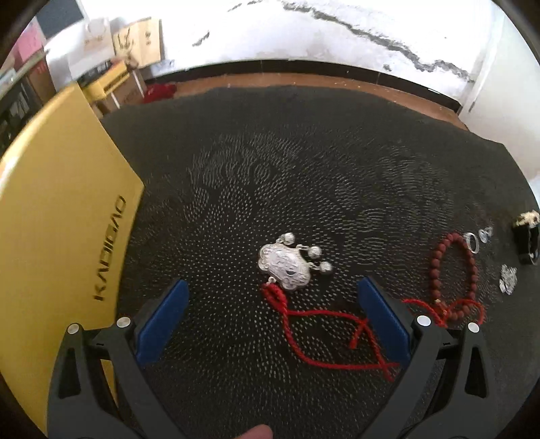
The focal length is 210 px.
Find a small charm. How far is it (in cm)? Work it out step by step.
Location: (286, 264)
Edge pixels: (278, 238), (306, 284)
Span in pixels = sqrt((306 - 278)^2 + (284 - 238)^2) = 54 px
Physical span: about 3.2 cm
Distance = focal length * physical span / span in pixels = 210 * 3.2 / 54 = 12.4 cm
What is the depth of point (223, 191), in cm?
14.7
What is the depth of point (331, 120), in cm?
18.4
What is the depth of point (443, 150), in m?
0.170
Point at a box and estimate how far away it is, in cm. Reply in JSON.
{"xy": [130, 93], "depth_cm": 86.0}
